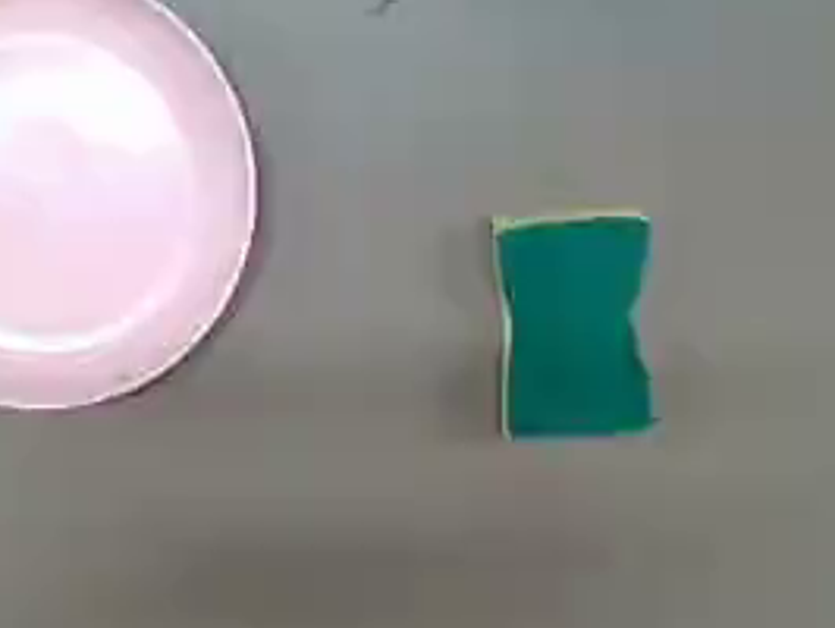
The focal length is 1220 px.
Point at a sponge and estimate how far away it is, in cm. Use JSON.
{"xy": [576, 324], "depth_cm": 56.3}
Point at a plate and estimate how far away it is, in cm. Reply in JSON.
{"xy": [32, 183], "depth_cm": 55.7}
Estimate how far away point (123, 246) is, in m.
0.562
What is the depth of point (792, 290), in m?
0.578
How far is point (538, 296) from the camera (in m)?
0.560
